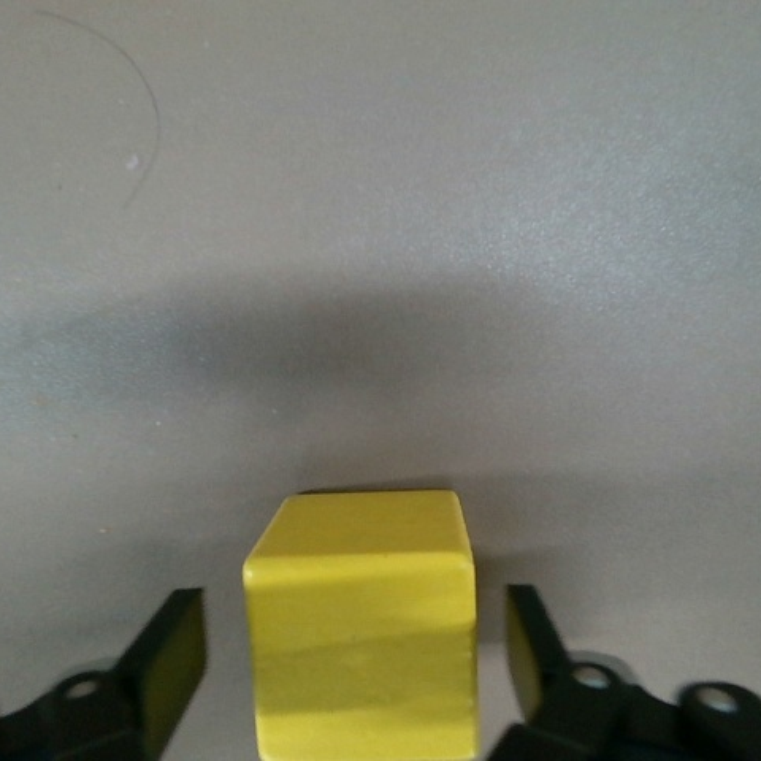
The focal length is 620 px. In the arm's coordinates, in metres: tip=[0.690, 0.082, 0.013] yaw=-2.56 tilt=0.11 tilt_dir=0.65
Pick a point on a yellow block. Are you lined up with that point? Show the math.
Yellow block: pixel (357, 579)
Where the gripper would land: (355, 606)
Offset right in the image: about 0.006 m
Offset up in the image: about 0.024 m
Image right, in the arm's axes = (cos(yaw), sin(yaw)) = (cos(-2.56), sin(-2.56)) = (-0.836, -0.549)
Image up, in the arm's axes = (-sin(yaw), cos(yaw)) = (0.549, -0.836)
Move = offset right * image right + offset up * image up = 0.006 * (-0.836, -0.549) + 0.024 * (0.549, -0.836) = (0.008, -0.023) m
New position = tip + move = (0.690, 0.082) + (0.008, -0.023) = (0.698, 0.059) m
Length of the move = sqrt(0.008^2 + (-0.023)^2) = 0.024 m
Lined up (within 0.02 m)? 0.024 >= 0.02, so no
